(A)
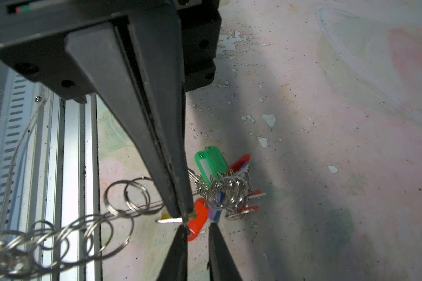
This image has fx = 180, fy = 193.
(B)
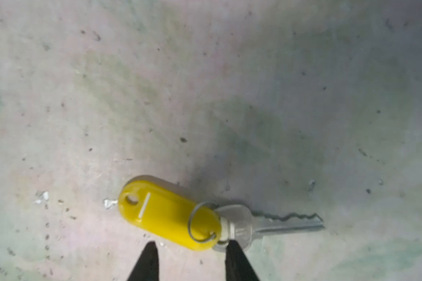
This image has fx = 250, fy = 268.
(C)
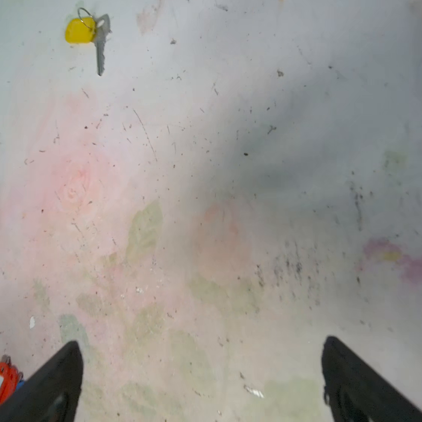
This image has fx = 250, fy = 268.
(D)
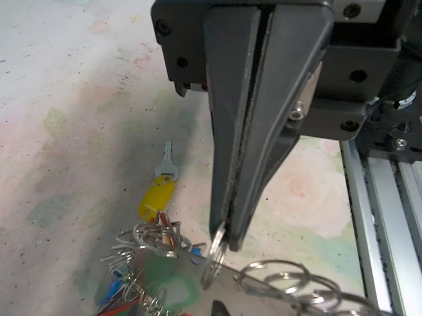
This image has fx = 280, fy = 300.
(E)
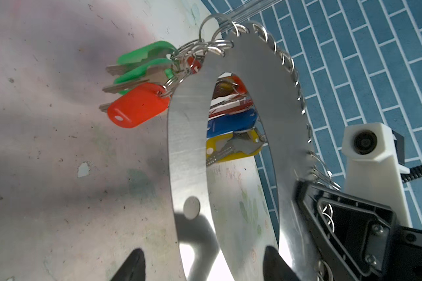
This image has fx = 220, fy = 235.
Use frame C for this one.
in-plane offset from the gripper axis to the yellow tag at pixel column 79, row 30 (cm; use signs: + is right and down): (-11.3, -11.9)
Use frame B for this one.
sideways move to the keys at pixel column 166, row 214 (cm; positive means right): -0.9
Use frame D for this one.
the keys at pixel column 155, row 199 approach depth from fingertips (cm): 16.4
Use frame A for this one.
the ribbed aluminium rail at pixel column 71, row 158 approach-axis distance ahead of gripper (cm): 14.0
